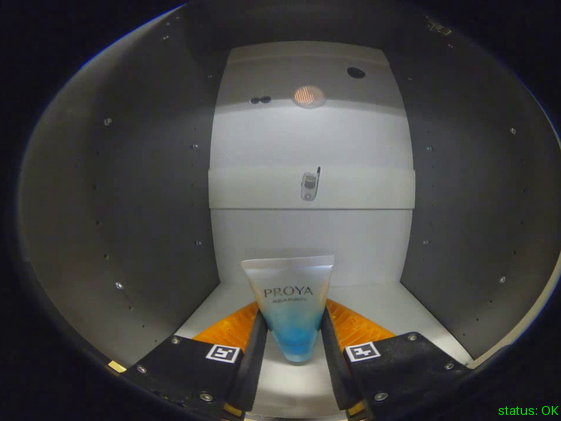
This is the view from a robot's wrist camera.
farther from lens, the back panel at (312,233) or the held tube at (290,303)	the back panel
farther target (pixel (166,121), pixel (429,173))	pixel (429,173)
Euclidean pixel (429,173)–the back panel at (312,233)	21 centimetres
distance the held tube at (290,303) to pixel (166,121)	25 centimetres
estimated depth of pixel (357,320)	9 centimetres
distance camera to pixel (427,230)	22 centimetres
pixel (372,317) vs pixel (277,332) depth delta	10 centimetres
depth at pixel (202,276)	27 centimetres
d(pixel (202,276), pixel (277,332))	20 centimetres
